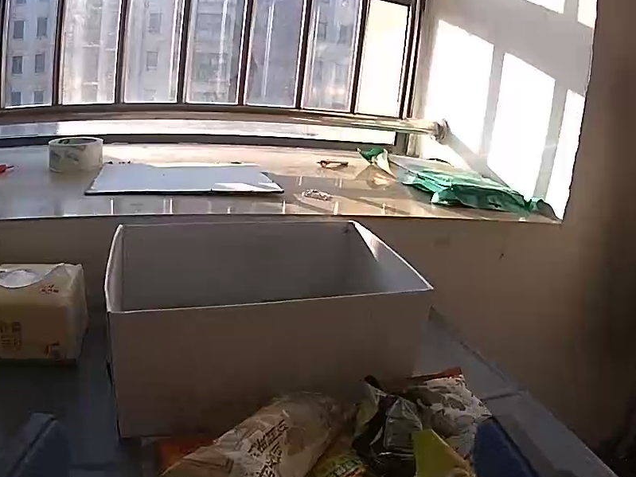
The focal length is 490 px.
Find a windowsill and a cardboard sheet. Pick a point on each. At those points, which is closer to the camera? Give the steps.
Windowsill: at (26, 193), depth: about 61.9 cm
Cardboard sheet: at (119, 179), depth: about 69.8 cm
Comparison: 61.9 < 69.8
Closer: windowsill
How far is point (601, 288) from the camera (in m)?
0.870
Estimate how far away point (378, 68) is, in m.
1.085
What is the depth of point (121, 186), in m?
0.668
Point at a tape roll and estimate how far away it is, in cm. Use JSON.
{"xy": [66, 154], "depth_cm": 74.7}
